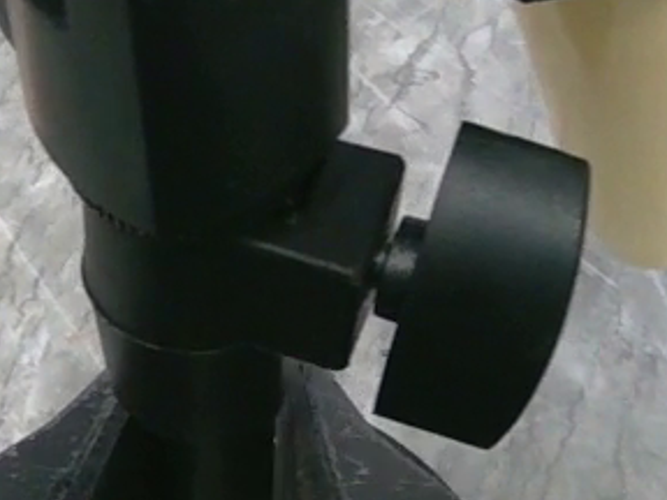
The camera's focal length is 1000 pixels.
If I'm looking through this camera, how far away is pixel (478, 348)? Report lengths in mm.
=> ~86 mm
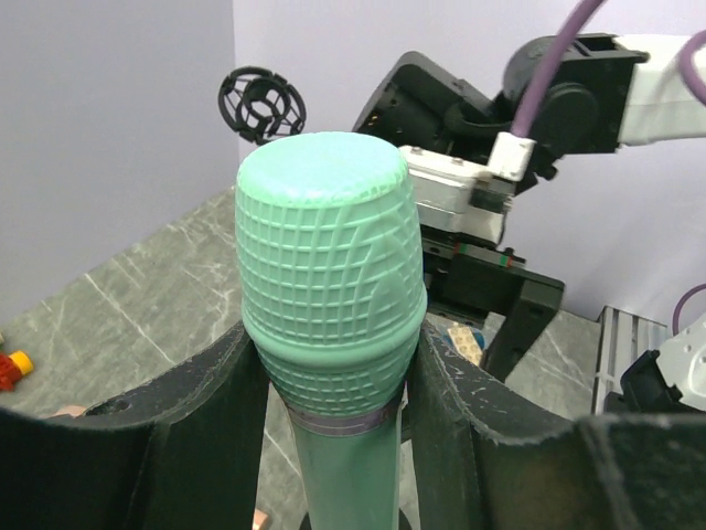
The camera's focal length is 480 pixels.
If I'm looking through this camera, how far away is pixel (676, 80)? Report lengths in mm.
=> ~263 mm
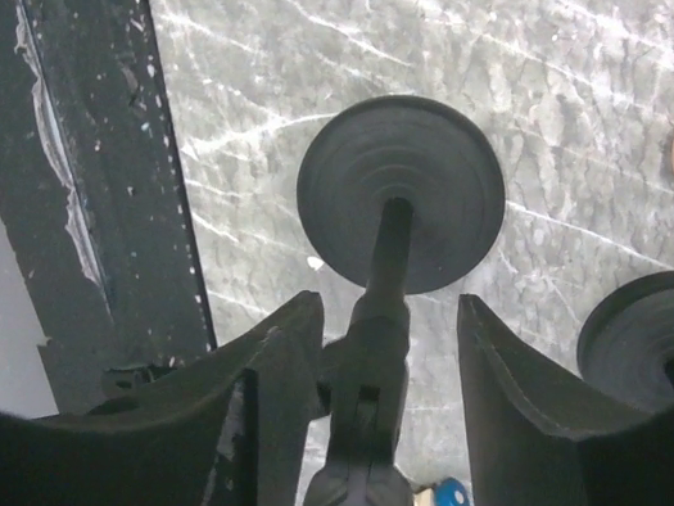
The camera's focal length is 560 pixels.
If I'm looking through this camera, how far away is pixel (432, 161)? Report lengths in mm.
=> ~285 mm
